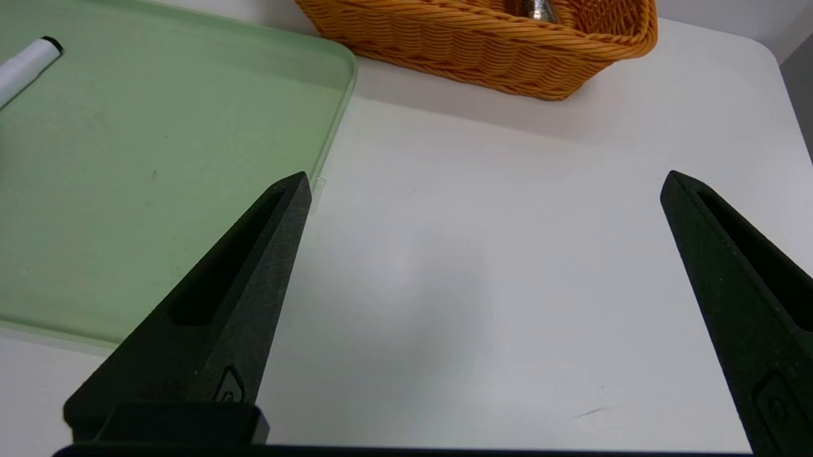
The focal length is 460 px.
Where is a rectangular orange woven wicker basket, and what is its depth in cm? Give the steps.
Position in the image: (458, 39)
Edge pixels: (314, 24), (656, 24)
Apparent size = 656 - 314 = 342 px
Real size ~ 26.0 cm
Depth = focal length * real size / apparent size = 460 * 26.0 / 342 = 35.0 cm
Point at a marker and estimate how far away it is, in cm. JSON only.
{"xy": [22, 68], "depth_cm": 32.4}
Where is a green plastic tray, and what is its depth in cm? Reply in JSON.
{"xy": [185, 105], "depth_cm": 34.1}
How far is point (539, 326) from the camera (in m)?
0.290
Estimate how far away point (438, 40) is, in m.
0.346
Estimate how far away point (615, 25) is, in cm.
36.9
